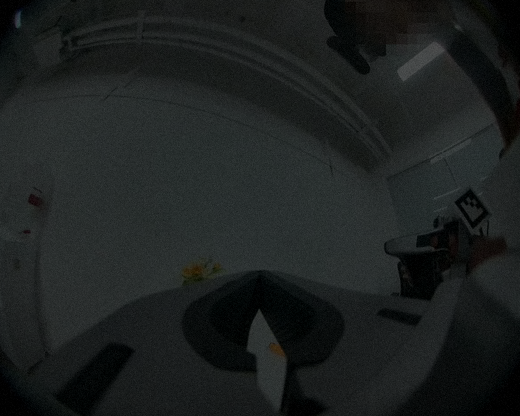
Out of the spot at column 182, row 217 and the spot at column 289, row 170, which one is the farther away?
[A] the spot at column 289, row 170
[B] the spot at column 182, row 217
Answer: A
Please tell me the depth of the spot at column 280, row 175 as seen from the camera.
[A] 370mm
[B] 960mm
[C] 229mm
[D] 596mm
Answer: B
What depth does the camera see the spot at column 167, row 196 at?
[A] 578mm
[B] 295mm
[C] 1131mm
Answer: A
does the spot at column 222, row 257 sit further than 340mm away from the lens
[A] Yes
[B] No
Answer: A
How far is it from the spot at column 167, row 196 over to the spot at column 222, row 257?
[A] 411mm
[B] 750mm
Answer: A
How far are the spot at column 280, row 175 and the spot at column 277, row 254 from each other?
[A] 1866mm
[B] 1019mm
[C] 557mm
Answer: C
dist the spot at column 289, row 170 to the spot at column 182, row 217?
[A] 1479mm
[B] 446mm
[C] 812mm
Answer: C
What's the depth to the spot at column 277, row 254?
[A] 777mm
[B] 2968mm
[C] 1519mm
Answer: A
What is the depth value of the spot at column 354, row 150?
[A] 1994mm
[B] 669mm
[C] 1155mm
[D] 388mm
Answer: A
